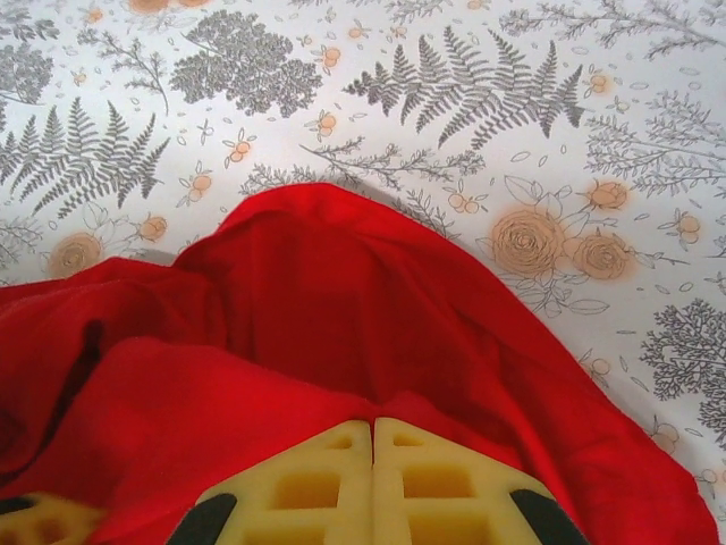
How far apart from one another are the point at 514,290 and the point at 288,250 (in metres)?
0.13

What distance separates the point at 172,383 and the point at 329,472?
0.12 meters

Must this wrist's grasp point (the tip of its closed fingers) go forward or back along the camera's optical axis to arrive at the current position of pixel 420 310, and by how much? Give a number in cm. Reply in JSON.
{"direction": "forward", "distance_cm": 14.4}

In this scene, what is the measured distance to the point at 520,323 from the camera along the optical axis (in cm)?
23.0

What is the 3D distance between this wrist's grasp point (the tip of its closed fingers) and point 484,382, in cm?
13.4

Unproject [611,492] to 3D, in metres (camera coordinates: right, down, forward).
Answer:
(0.115, 0.103, 0.205)

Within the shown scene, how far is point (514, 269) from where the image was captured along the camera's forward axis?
252 millimetres

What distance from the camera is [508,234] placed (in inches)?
10.21

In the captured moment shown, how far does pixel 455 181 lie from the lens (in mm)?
275

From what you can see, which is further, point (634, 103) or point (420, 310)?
point (634, 103)

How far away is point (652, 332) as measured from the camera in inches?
9.10

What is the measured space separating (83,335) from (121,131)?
7.34 inches

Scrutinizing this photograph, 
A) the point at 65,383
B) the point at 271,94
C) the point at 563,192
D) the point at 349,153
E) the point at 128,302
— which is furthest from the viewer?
the point at 271,94

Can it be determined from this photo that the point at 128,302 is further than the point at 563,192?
No

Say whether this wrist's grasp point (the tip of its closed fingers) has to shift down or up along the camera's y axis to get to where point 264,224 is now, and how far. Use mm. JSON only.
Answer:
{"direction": "up", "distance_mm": 64}

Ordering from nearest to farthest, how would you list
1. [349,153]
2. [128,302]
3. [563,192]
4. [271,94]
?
1. [128,302]
2. [563,192]
3. [349,153]
4. [271,94]

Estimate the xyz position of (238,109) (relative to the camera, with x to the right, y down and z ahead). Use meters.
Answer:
(-0.092, -0.117, 0.317)

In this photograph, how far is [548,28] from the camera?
30.3cm

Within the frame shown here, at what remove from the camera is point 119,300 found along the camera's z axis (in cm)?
21.9

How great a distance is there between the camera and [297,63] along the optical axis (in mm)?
324

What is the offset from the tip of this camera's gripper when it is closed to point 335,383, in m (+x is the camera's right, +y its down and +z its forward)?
(-0.018, 0.023, 0.143)

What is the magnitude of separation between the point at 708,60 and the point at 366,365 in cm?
28.7

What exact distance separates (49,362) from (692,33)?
1.369 ft

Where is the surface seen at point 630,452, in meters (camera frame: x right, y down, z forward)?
(0.126, 0.086, 0.209)

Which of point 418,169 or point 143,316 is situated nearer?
point 143,316

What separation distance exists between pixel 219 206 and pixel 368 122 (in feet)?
0.37

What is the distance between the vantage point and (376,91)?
306mm
